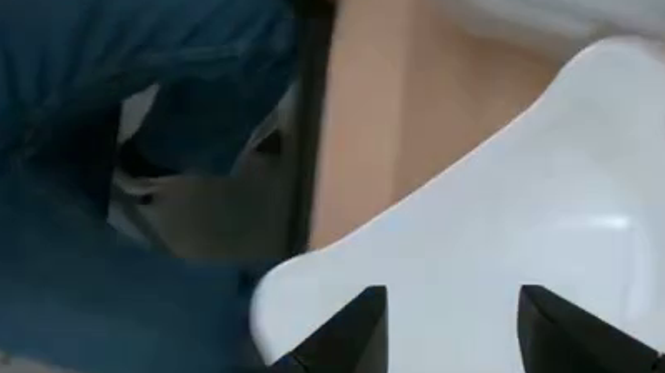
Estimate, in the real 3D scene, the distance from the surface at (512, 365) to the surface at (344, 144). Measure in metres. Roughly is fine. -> 0.15 m
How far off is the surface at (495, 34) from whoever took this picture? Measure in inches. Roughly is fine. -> 11 in
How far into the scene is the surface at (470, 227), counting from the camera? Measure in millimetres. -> 279 mm
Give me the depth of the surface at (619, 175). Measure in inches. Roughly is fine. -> 10 in
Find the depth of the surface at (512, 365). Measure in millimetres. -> 265 mm
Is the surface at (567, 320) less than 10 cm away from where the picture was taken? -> Yes
